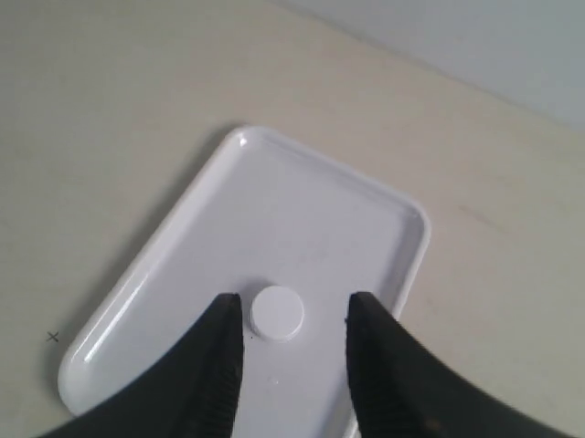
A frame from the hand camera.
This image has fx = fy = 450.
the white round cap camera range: 327 millimeters
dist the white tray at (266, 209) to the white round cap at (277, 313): 89 millimeters
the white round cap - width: 38 millimeters
